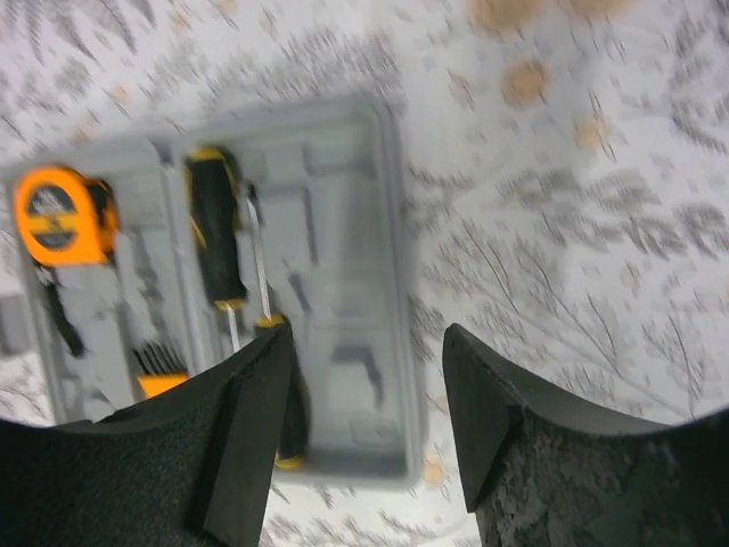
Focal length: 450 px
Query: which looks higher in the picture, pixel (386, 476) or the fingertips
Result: the fingertips
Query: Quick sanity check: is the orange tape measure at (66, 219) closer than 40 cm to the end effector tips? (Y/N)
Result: Y
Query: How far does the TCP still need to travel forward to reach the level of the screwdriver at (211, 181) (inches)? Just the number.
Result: 4.1
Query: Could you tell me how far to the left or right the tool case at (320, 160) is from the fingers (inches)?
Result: left by 1.0
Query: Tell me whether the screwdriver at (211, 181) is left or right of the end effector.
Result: left
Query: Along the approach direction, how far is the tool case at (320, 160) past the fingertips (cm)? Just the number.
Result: 11.4
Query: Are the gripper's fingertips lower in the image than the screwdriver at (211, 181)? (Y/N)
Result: Y
